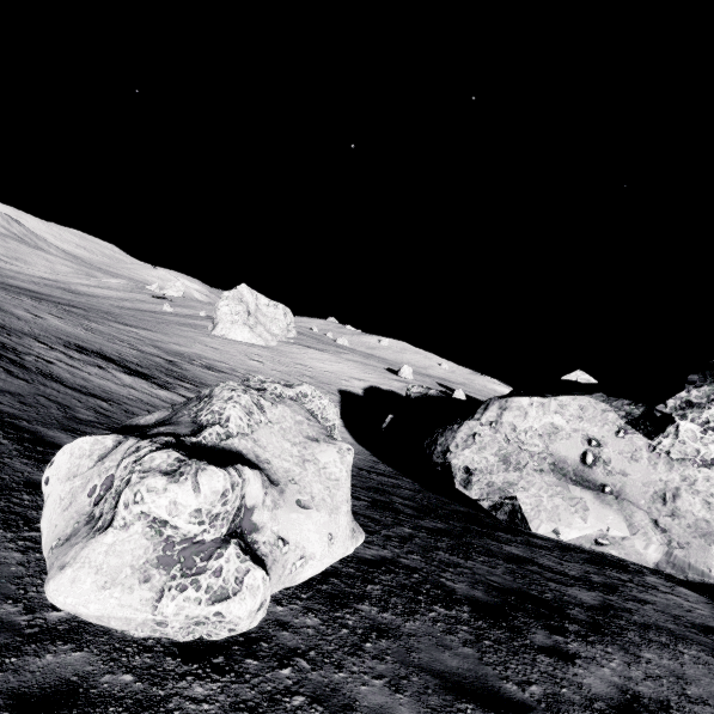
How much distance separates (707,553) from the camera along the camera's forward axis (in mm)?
10213

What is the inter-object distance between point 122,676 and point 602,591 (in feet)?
37.5

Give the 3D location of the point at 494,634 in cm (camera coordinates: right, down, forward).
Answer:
(225, 455, 623)

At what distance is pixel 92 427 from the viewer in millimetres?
10039

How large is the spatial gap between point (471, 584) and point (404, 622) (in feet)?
9.53

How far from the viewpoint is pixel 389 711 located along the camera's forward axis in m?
3.95

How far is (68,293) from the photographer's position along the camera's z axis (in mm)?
63609

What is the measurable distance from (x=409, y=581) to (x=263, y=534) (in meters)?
3.97

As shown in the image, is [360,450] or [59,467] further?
[360,450]

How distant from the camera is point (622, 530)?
11330 mm

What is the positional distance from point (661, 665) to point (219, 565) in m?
8.38

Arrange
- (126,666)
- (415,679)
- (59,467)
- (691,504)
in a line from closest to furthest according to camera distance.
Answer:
1. (126,666)
2. (415,679)
3. (59,467)
4. (691,504)

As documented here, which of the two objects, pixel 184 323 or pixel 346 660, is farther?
pixel 184 323

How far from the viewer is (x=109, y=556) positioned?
3.59 meters

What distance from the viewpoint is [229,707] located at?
11.1 feet

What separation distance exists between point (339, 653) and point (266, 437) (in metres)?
3.12

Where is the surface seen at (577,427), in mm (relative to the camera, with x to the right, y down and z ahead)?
(7788, 2511, 13487)

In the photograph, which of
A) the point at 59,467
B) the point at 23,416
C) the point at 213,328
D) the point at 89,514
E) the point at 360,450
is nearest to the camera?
the point at 89,514

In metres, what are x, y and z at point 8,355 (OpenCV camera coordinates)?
(-12.96, -0.03, 14.31)

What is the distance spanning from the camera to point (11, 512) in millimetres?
5101

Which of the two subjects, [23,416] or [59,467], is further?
[23,416]

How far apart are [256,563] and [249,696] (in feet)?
3.61

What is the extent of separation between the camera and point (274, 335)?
5583cm
